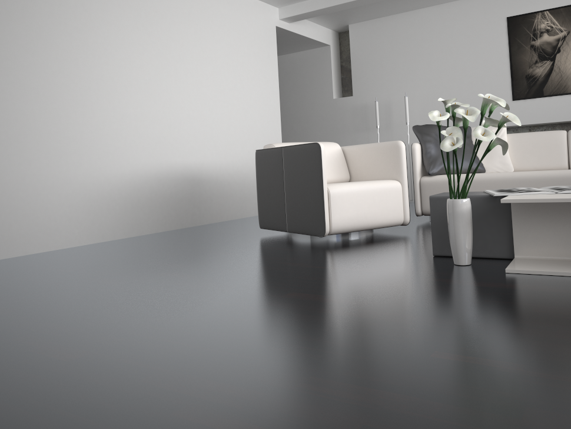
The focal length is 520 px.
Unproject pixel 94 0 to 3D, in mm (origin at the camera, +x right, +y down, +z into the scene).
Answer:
(-1540, -1712, 3992)

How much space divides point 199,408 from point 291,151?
8.47 ft

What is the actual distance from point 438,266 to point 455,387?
137 centimetres

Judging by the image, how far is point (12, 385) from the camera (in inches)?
52.0

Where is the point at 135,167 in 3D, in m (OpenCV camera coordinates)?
(-1.28, -0.40, 4.39)

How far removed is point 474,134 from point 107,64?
10.2ft

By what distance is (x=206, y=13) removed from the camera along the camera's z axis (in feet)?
16.7

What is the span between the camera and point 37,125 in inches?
143

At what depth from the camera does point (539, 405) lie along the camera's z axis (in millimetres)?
1081

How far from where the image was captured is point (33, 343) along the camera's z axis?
1642 millimetres

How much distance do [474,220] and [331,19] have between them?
496 centimetres

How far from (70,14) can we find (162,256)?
2071 millimetres

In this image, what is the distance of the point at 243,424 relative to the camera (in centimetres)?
107

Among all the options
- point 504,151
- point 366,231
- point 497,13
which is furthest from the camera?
point 497,13

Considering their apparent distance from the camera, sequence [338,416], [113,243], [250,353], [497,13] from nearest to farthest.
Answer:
[338,416] → [250,353] → [113,243] → [497,13]

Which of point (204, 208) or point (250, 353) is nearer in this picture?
point (250, 353)

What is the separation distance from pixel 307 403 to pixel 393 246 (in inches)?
83.1

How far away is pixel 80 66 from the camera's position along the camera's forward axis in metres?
3.91

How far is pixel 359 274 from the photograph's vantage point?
7.87 ft

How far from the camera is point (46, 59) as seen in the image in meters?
3.68

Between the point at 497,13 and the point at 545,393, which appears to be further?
the point at 497,13

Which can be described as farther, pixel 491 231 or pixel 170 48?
pixel 170 48

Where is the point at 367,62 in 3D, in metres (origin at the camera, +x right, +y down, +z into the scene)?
(1.14, -2.10, 7.01)
